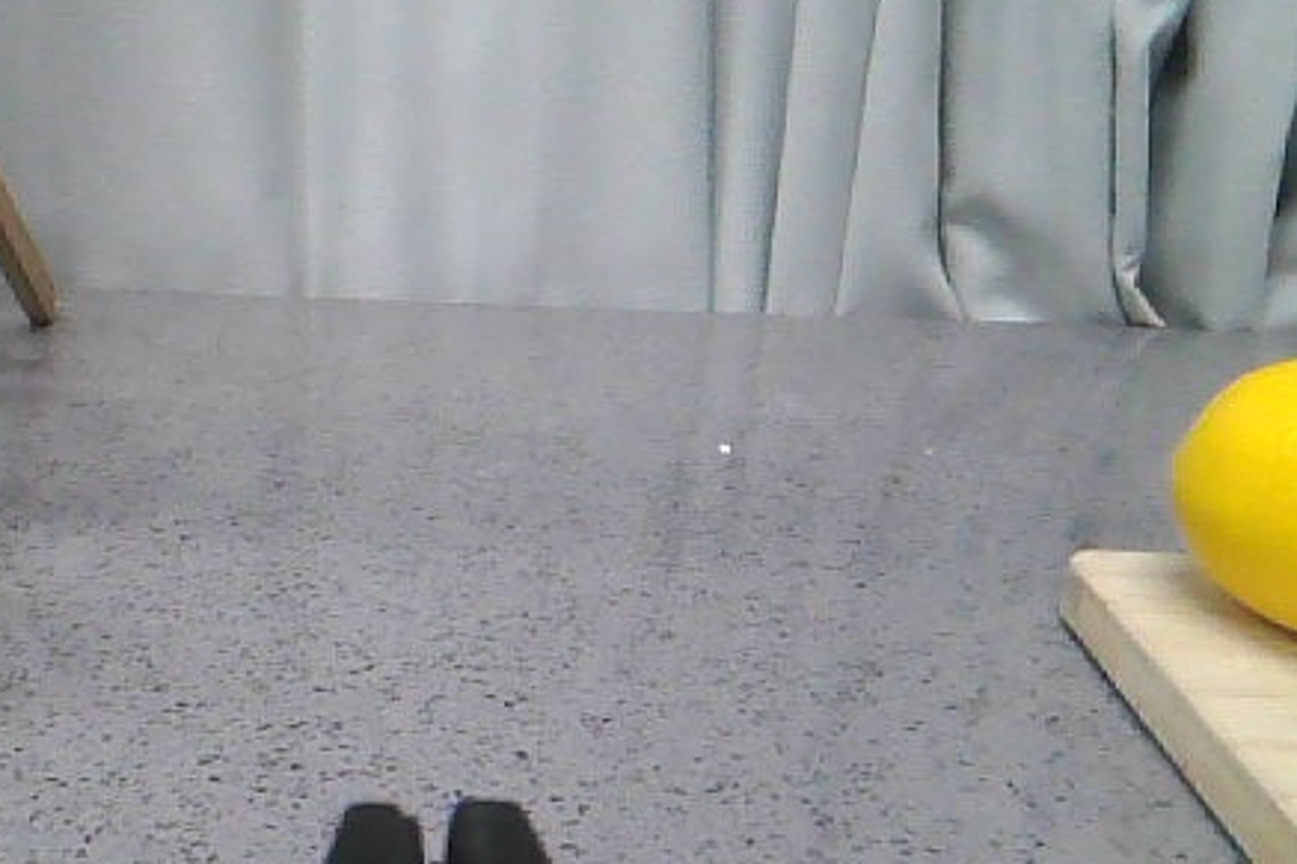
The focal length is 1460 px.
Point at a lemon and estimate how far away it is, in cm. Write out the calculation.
Location: (1280, 461)
Opposite edges: (1277, 363), (1277, 622)
Span in the image = 622 − 363 = 259 px
Actual span ≈ 6.0 cm
Distance = focal length × actual span ÷ span in the image = 1460 × 6.0 ÷ 259 = 33.8 cm
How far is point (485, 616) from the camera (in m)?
0.385
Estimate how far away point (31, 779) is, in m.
0.307
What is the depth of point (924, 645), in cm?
37.4
